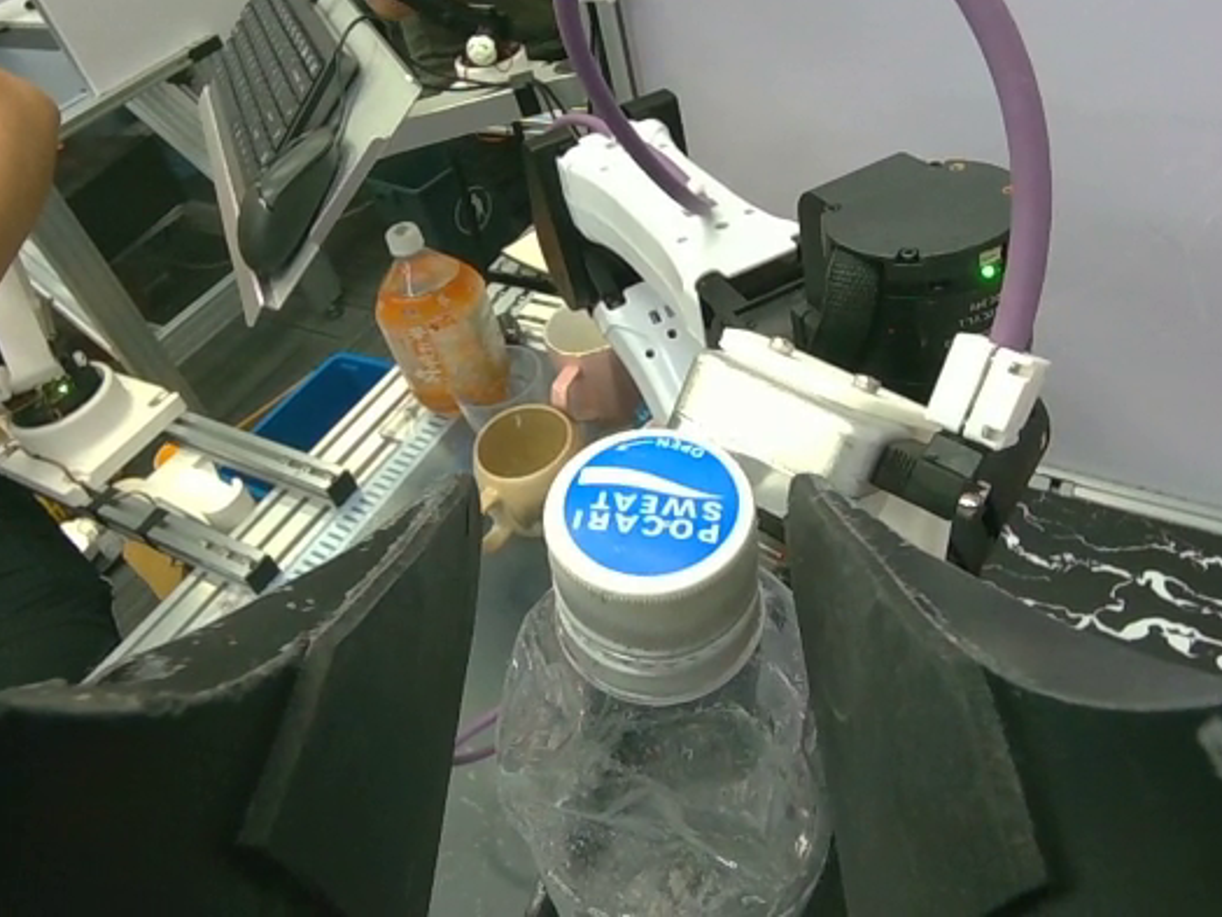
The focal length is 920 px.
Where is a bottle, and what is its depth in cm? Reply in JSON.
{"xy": [437, 323], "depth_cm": 84.5}
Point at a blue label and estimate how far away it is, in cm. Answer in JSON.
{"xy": [651, 502], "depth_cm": 12.4}
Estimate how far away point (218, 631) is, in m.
0.084
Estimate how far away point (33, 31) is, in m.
2.242
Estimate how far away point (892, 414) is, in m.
0.180
